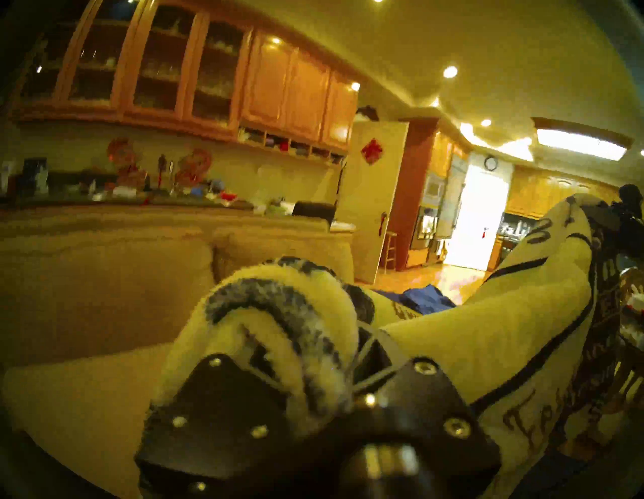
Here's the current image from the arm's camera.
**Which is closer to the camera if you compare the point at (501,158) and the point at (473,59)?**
point at (473,59)

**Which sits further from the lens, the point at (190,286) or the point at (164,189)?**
point at (164,189)

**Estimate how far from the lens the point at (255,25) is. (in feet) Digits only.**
5.6

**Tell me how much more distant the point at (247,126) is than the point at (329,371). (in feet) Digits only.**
6.2

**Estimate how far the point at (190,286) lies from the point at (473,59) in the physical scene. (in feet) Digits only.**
10.7

